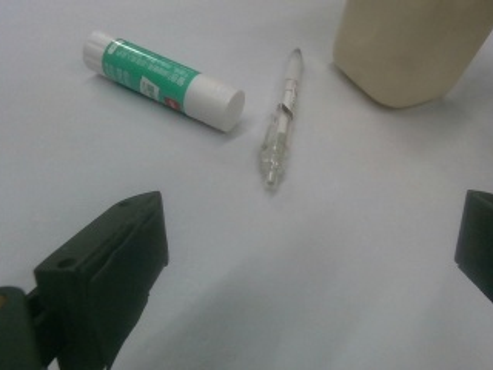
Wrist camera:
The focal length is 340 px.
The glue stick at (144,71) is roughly 1 inch across.
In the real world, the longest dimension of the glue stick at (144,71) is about 4 inches.
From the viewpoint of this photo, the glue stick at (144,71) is 7 inches away.
